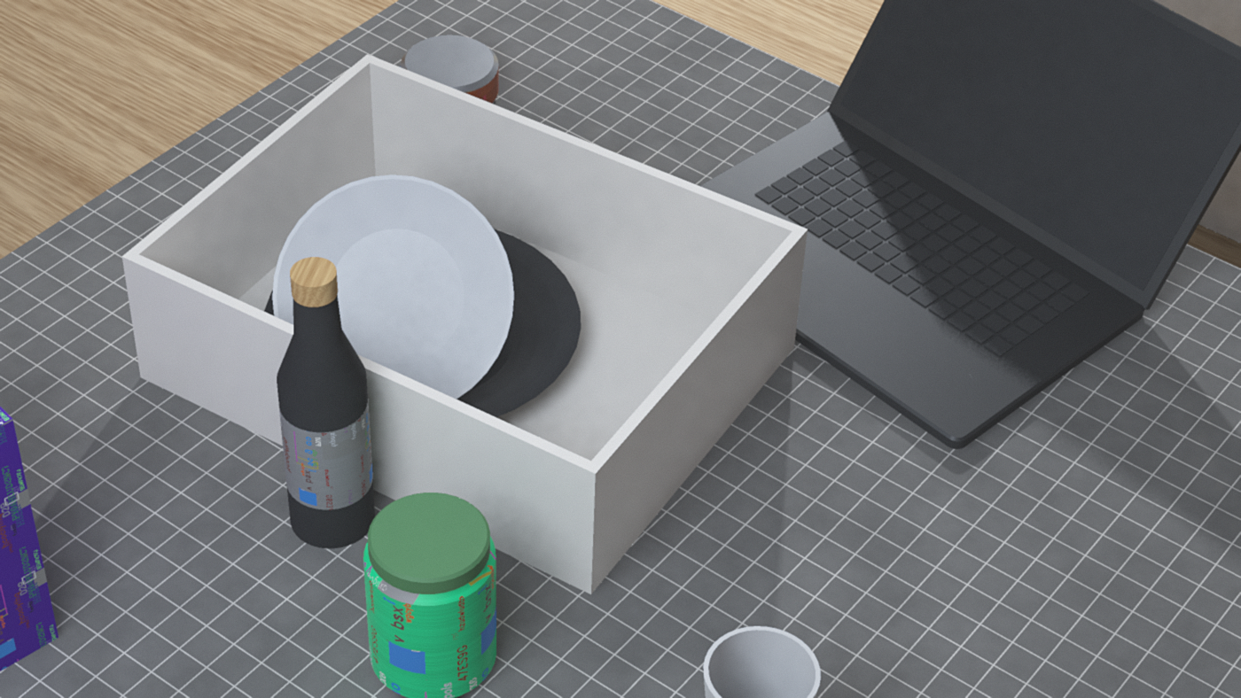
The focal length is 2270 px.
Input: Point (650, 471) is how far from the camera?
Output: It's about 1.6 m away.
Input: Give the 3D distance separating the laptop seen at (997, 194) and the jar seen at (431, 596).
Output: Around 0.7 m, point to point.
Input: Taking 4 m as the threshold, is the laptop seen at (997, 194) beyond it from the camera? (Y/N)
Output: N
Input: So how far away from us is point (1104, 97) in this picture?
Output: The depth is 1.8 m.
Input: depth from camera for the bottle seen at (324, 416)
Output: The bottle seen at (324, 416) sits about 1.5 m away.
